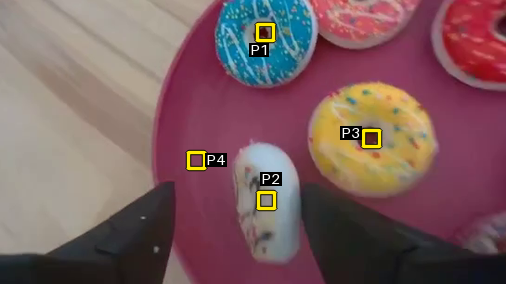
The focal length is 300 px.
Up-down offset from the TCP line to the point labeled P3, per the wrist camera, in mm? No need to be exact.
up: 13
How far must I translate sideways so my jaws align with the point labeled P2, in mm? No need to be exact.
right: 10
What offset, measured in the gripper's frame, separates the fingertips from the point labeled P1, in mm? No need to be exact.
right: 14, up: 55, forward: 56
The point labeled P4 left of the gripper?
Yep
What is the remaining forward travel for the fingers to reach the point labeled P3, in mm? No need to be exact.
25
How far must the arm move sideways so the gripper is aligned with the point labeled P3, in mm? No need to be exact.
right: 56
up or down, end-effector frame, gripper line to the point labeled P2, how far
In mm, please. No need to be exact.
down: 4
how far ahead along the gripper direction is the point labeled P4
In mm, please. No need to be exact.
54
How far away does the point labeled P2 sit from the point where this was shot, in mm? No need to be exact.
115
